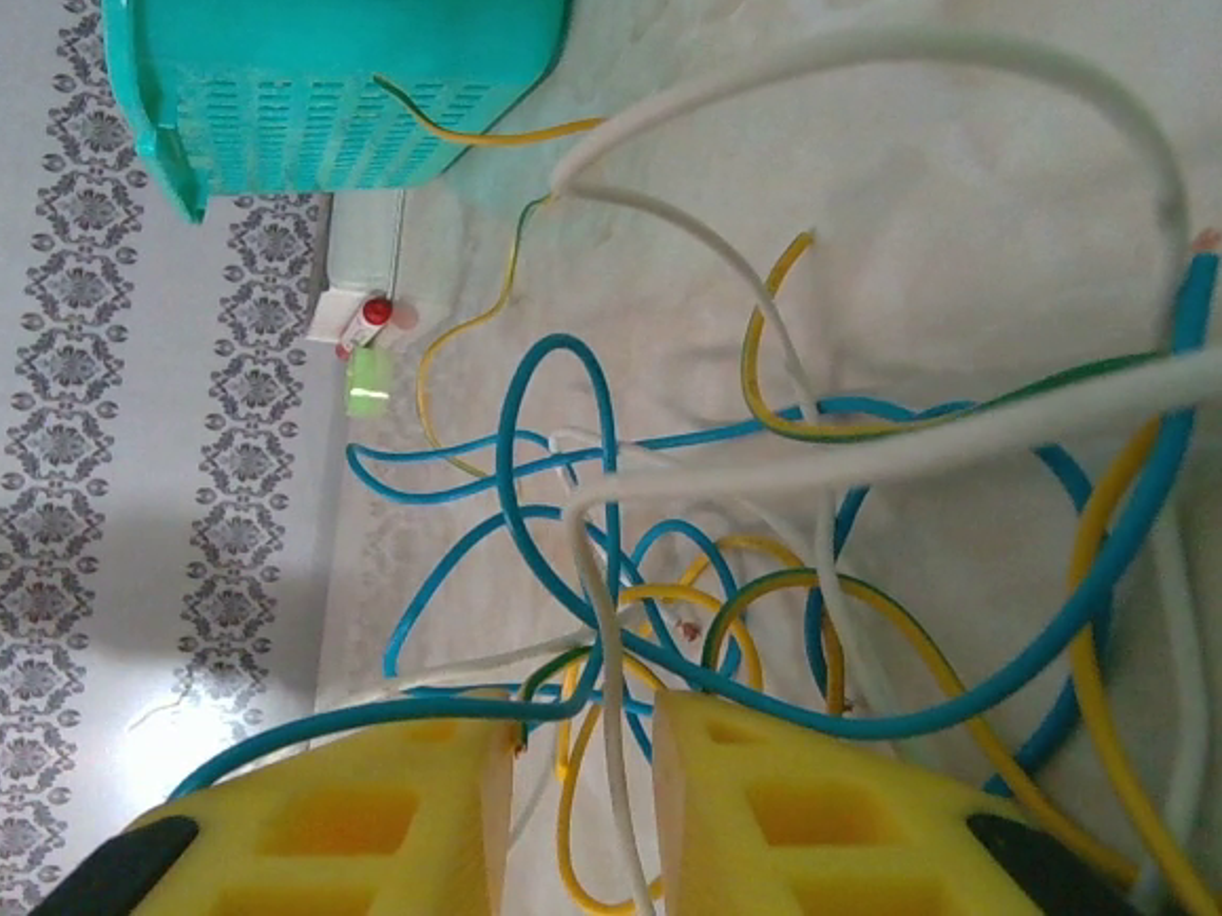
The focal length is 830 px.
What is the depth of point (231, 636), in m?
0.670
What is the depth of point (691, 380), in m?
0.142
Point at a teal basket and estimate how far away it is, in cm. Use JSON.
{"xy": [334, 51], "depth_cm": 20.1}
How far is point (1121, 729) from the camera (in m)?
0.068
